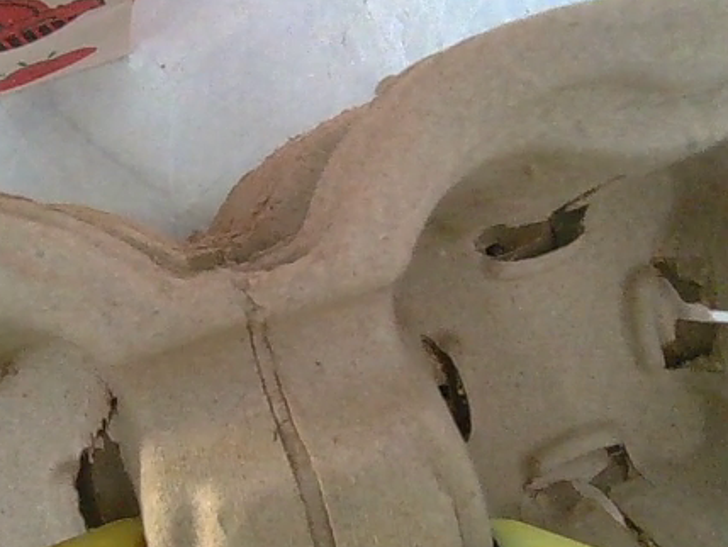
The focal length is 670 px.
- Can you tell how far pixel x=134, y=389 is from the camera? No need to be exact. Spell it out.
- seven centimetres
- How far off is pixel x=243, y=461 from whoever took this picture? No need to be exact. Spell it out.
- seven centimetres
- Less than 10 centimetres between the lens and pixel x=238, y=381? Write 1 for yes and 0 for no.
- 1
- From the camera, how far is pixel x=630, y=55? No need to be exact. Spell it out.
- eight centimetres
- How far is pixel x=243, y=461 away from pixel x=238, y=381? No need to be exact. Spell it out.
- one centimetre
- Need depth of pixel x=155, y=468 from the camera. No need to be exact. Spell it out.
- seven centimetres
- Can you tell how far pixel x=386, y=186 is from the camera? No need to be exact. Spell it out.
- eight centimetres
